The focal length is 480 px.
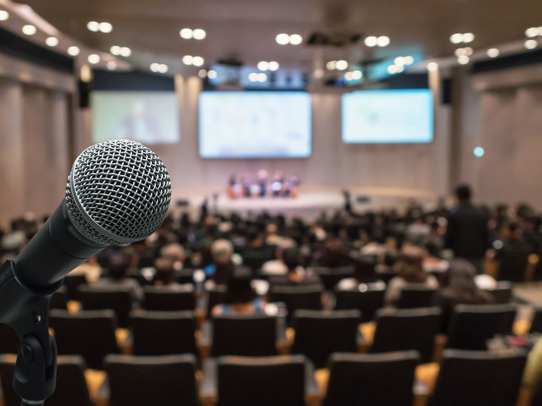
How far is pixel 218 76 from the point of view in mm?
17068

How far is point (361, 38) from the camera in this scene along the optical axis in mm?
10832

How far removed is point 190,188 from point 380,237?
12520 mm

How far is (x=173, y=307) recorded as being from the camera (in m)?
4.48

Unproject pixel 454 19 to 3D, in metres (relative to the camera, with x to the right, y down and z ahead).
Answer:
(3.48, -3.50, 9.45)

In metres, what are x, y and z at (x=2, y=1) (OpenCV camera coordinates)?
(-5.20, -3.92, 9.04)

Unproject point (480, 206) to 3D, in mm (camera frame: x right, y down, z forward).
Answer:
(6335, 98, 15096)

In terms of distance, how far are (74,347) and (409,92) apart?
19.3 m

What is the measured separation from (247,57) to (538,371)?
38.6ft

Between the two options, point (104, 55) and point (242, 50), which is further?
point (104, 55)

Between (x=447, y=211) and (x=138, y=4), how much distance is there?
32.0 ft

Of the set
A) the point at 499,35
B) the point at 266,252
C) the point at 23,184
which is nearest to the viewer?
the point at 266,252

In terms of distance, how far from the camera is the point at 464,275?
435cm

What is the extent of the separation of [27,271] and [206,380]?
8.13 feet

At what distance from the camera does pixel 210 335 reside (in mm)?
3876

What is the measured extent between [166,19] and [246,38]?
2.38 metres

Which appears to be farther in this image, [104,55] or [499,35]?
[104,55]

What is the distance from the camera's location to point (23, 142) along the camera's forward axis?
48.0ft

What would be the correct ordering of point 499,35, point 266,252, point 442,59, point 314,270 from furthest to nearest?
point 442,59 > point 499,35 > point 266,252 > point 314,270

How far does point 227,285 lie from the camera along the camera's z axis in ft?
14.8

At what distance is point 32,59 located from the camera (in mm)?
13964

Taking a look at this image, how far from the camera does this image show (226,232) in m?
10.4

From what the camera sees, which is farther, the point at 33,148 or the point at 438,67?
the point at 438,67
